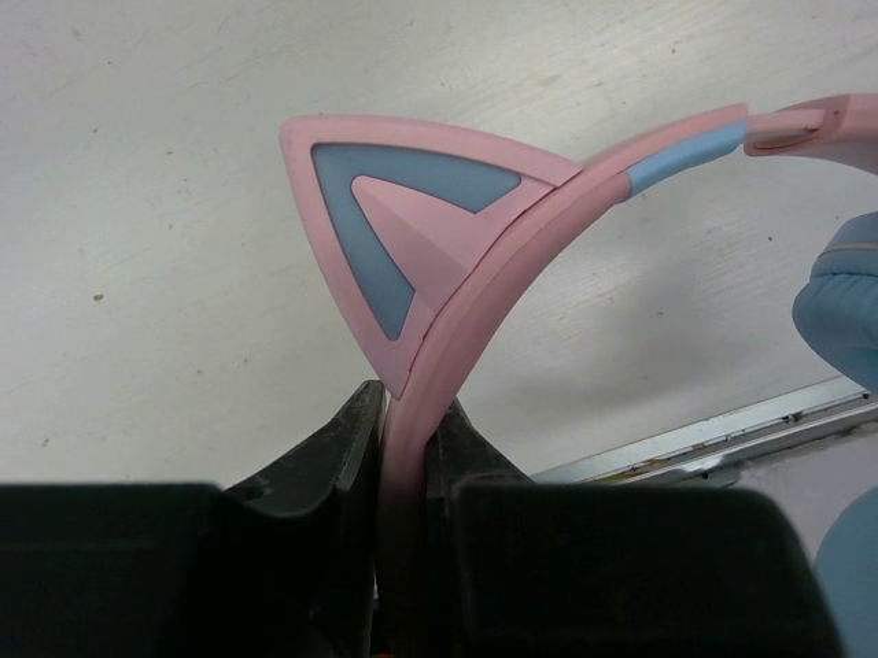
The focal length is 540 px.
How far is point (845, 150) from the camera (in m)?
0.11
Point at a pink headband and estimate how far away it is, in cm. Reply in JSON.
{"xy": [434, 222], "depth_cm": 9.7}
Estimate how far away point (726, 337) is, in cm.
30.2
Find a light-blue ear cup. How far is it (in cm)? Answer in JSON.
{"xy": [837, 307], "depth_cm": 12.2}
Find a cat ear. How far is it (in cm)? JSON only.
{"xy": [404, 199], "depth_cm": 9.7}
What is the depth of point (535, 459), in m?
0.34
